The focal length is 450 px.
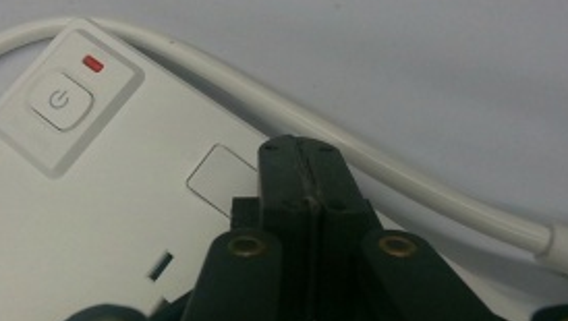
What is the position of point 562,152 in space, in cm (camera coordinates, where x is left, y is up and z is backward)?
(-8.4, 0.3, -14.1)

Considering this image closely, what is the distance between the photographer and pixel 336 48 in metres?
0.15

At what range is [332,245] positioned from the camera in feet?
0.25

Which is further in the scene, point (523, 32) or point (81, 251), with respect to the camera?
point (523, 32)

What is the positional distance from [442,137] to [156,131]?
0.285 ft

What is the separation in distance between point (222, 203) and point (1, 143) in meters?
0.07

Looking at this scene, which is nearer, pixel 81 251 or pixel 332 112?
pixel 81 251

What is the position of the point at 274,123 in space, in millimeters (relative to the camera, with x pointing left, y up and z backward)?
(3, 12, -144)

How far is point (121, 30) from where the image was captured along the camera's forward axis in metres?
0.15

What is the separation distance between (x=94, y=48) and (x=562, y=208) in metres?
0.14

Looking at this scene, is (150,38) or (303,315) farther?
(150,38)

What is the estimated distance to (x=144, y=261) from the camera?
0.11 m

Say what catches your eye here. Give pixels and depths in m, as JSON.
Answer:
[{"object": "power strip", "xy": [73, 243], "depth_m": 0.111}, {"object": "square button", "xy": [61, 98], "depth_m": 0.121}, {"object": "small red indicator", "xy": [92, 63], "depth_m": 0.125}, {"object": "blank square panel", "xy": [222, 174], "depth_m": 0.115}]

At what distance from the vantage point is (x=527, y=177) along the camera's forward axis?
0.14m

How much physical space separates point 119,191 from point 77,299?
0.092 feet

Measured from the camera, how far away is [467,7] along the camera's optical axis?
0.16m

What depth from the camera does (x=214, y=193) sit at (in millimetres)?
114

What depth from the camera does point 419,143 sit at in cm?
14.3
